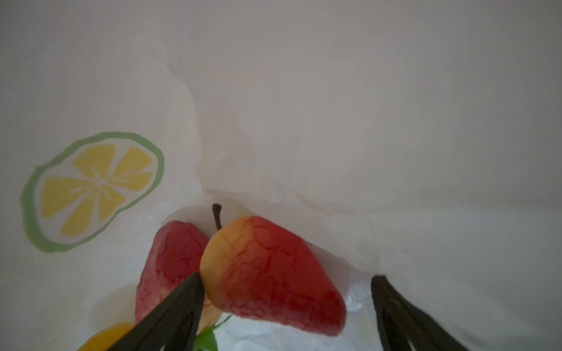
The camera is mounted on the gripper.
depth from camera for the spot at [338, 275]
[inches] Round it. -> 5 in.
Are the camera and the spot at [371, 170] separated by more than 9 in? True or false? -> False.
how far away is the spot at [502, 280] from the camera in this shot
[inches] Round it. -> 4 in.
